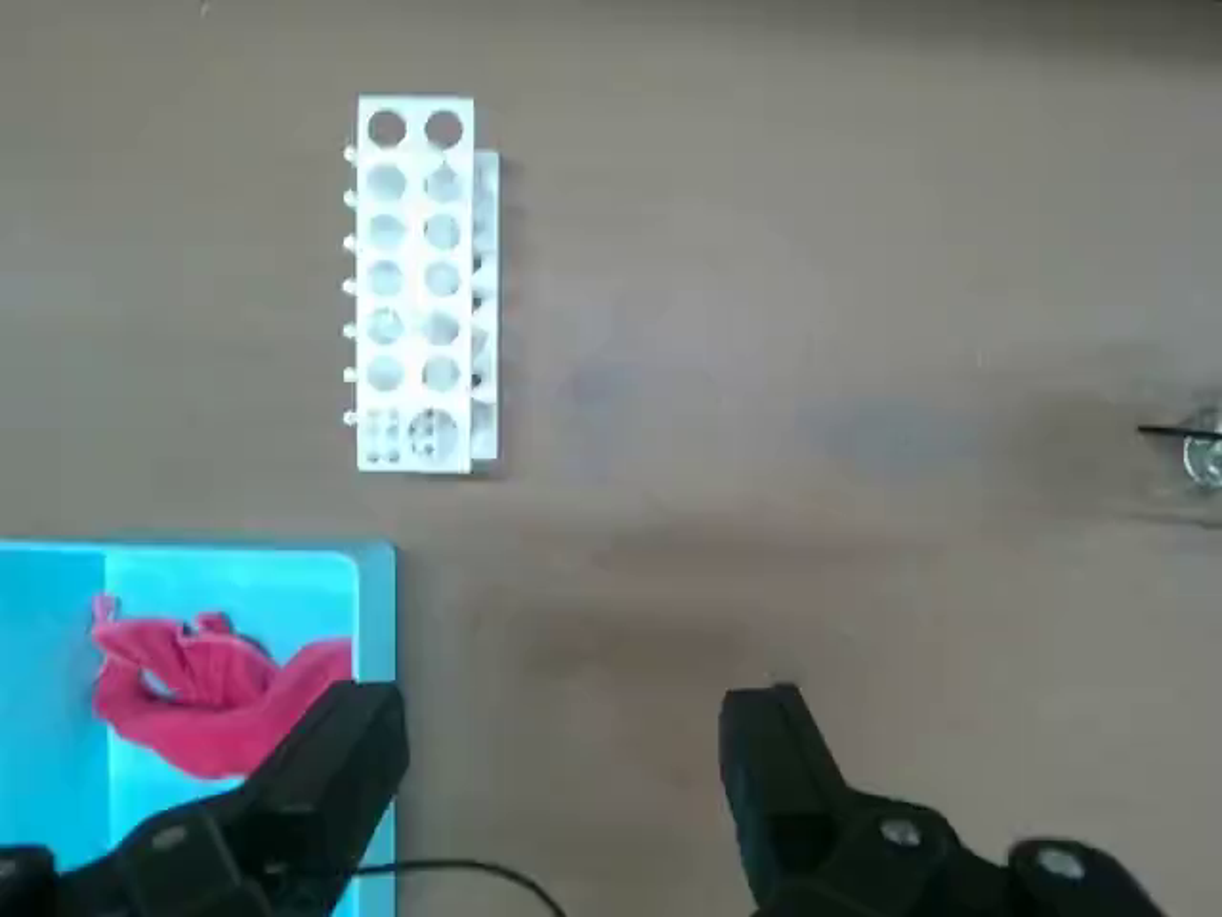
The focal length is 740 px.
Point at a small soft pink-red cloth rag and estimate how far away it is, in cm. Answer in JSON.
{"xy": [226, 707], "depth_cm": 53.2}
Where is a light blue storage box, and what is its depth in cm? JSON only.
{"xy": [79, 788], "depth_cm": 53.7}
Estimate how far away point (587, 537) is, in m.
0.546
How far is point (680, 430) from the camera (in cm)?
54.0
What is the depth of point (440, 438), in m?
0.449
